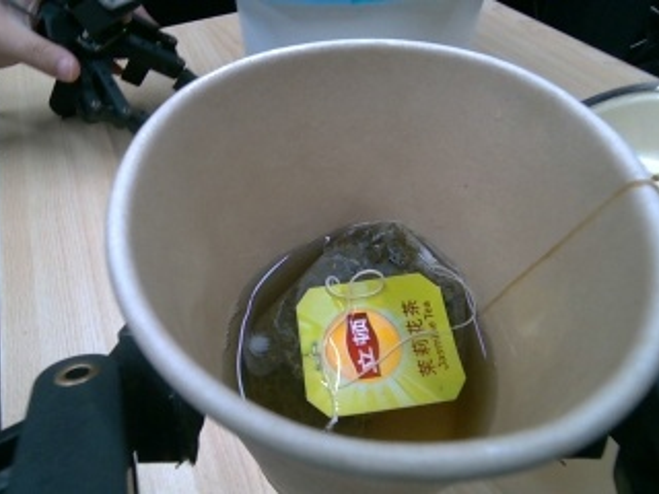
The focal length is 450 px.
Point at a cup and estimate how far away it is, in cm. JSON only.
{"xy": [281, 23], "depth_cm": 29.9}
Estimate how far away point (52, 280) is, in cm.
28.6
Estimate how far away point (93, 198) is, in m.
0.339
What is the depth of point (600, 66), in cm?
46.0
